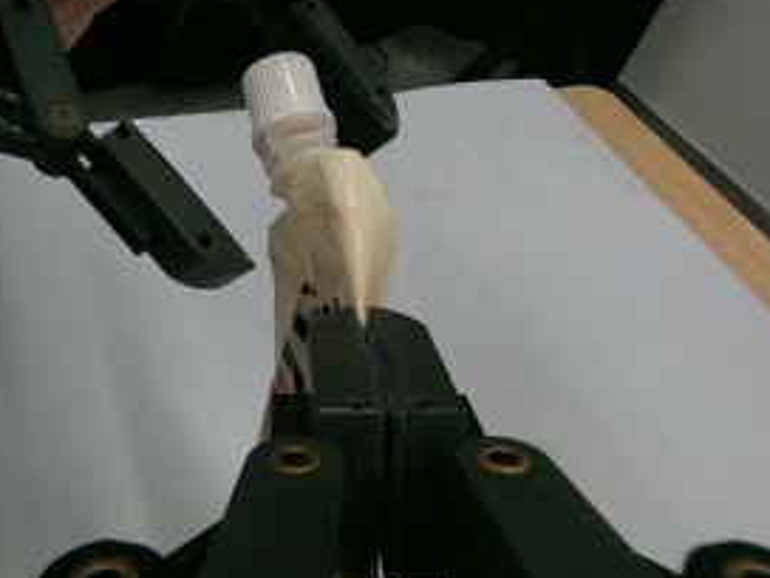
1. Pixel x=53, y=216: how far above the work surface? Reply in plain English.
Its height is 0.000 m.
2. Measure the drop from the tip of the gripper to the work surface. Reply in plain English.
The drop is 0.190 m.
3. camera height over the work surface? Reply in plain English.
The camera is at 0.281 m.
